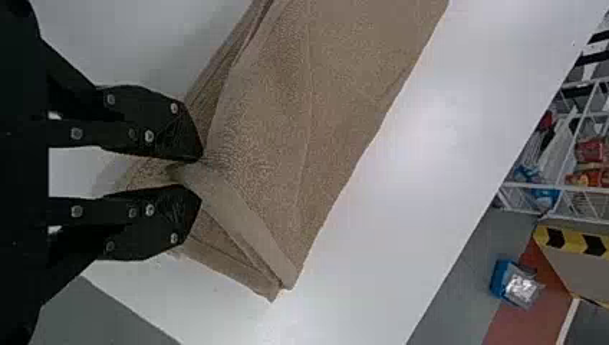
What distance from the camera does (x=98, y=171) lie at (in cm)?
23.4

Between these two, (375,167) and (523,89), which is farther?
(523,89)

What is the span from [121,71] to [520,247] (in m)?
2.39

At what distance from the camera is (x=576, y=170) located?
4.841ft

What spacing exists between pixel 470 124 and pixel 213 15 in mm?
368

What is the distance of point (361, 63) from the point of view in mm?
327

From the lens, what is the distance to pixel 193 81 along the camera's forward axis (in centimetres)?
27.0

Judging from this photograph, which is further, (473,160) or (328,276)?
(473,160)

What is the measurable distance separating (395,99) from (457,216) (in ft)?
0.61

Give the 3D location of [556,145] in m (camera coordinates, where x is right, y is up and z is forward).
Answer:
(1.490, 0.152, 1.860)

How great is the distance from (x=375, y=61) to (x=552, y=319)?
9.376 ft

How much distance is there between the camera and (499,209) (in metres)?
1.84

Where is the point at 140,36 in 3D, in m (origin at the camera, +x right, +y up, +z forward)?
(-0.139, 0.111, 0.254)

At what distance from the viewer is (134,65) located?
0.25 meters

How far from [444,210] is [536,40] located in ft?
1.17

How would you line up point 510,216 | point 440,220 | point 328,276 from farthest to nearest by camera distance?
point 510,216 → point 440,220 → point 328,276

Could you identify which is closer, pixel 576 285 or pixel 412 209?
pixel 412 209

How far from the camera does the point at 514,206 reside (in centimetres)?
174.3

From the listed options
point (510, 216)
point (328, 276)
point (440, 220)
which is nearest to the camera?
point (328, 276)

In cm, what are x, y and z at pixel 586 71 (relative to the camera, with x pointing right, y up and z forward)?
(204.3, 73.6, 227.8)

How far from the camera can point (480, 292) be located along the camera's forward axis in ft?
5.94

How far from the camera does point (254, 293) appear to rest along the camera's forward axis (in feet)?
0.97

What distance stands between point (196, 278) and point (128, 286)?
0.05m
